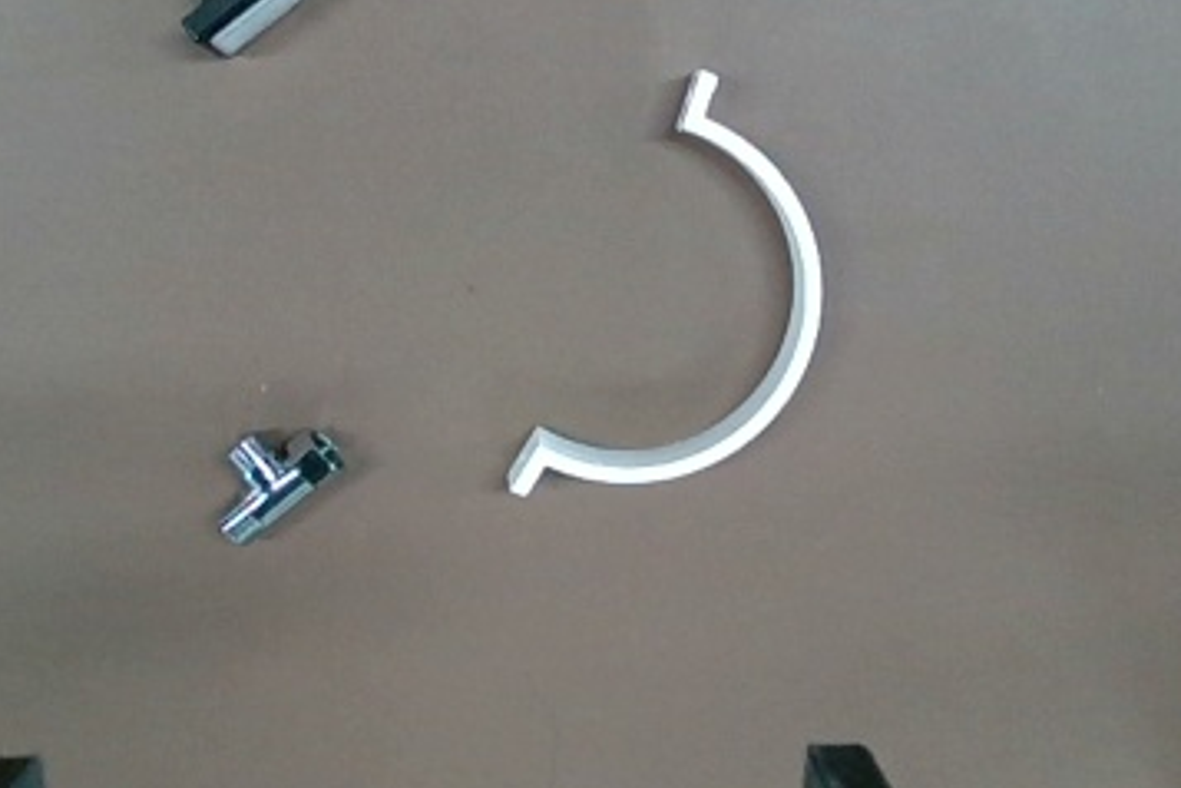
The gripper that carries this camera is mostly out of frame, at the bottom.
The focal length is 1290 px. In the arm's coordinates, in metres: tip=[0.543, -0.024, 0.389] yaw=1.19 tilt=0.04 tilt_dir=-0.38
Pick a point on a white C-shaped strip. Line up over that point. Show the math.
White C-shaped strip: at (616, 465)
Where the gripper would land: (490, 320)
Error right in the image ≈ 0.053 m
Error up in the image ≈ -0.063 m
Image right, in the arm's axes = (cos(yaw), sin(yaw)) = (cos(1.19), sin(1.19)) = (0.372, 0.928)
Image up, in the arm's axes = (-sin(yaw), cos(yaw)) = (-0.928, 0.372)
Move = error right × image right + error up × image up = 0.053 × (0.372, 0.928) + (-0.063) × (-0.928, 0.372) = (0.078, 0.026) m
New position = tip + move = (0.543, -0.024) + (0.078, 0.026) = (0.621, 0.002) m
Length of the move = √(0.078² + 0.026²) = 0.082 m
Lined up to begin with (within 0.02 m)? 0.082 ≥ 0.02, so no
